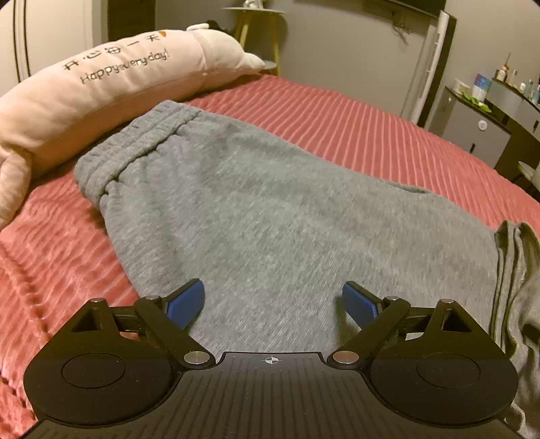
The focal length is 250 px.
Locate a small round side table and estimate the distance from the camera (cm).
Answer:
(259,9), 115.8 cm

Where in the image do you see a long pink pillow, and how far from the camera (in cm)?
(101, 88), 21.9 cm

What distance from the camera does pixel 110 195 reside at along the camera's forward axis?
0.459 feet

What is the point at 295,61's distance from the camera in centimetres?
159.1

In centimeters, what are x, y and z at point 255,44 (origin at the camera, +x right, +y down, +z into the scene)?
(-12.5, -136.3, 154.1)

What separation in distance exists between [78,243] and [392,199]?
276 mm

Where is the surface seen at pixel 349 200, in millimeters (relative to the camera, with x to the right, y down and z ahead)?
(66, -21, 209)

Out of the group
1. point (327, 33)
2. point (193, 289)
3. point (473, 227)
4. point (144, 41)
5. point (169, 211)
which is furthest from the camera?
point (327, 33)

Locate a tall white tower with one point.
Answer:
(429, 68)

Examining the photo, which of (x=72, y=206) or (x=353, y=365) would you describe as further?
(x=72, y=206)

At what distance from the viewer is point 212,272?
14.2 centimetres

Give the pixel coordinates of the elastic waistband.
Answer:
(134, 145)

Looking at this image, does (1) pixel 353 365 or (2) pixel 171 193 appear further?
(2) pixel 171 193

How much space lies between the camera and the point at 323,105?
1.256 feet

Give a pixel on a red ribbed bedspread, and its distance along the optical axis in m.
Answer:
(354, 122), 0.352 m

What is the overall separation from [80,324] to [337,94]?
521 millimetres

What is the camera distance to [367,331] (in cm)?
7.4

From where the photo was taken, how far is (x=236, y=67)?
0.400 metres

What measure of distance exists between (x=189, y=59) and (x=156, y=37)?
0.224 ft

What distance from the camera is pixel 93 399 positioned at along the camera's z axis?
0.039 m

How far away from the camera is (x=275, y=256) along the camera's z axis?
16.3cm

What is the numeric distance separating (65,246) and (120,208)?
0.076 m
